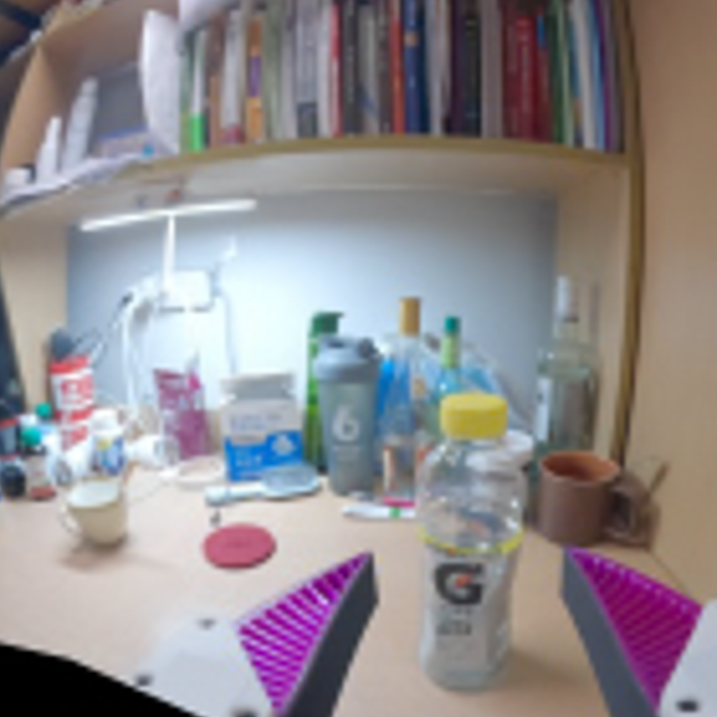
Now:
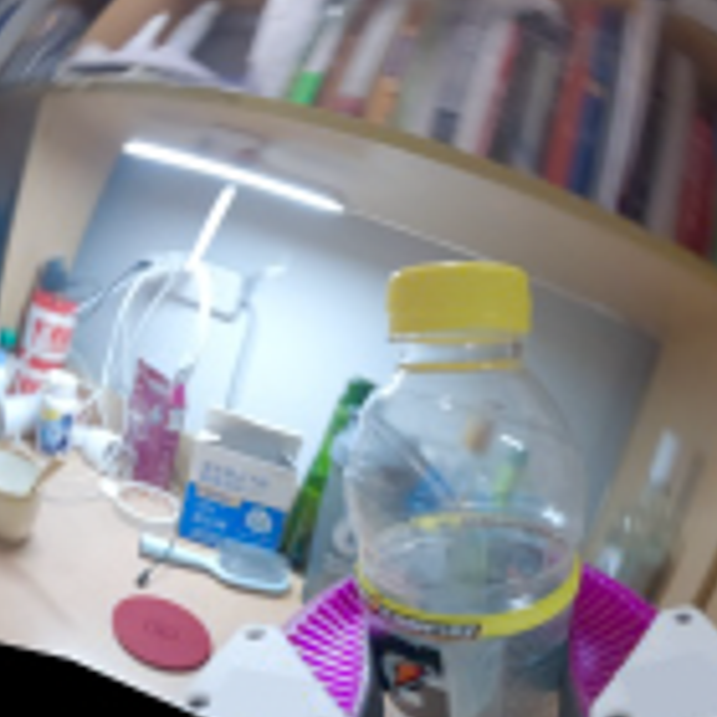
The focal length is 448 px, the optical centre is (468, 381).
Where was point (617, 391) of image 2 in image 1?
[538, 249]
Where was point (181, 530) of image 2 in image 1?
[231, 475]
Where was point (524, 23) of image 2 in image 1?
[342, 2]
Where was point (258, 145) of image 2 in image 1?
[179, 185]
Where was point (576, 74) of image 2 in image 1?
[393, 31]
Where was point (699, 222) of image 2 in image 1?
[535, 107]
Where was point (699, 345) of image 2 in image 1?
[579, 197]
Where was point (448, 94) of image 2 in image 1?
[301, 89]
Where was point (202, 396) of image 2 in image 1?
[211, 374]
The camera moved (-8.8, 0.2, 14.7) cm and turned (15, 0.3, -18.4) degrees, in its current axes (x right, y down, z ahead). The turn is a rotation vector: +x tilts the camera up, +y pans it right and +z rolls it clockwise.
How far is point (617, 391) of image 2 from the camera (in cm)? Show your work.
In image 1: (538, 249)
Lens distortion: small
Corrected for the turn = (538, 249) rotated by (-15, -0.3, 18.4) degrees = (552, 395)
Shift in x = 552 - 617 = -65 px
Pixels from centre = 552 - 468 = 84 px
Depth = (focal length · move right - pixels from centre · move ahead) / shift = (448 · (-8.8) - 84 · 14.7) / (-65) = (-3942.4 - 1234.8) / (-65) = -5177.2 / (-65) = 79.6 cm
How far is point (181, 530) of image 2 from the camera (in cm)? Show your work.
In image 1: (231, 475)
Lens distortion: too large to triangulate
Depth by eye ≈ 42.0 cm
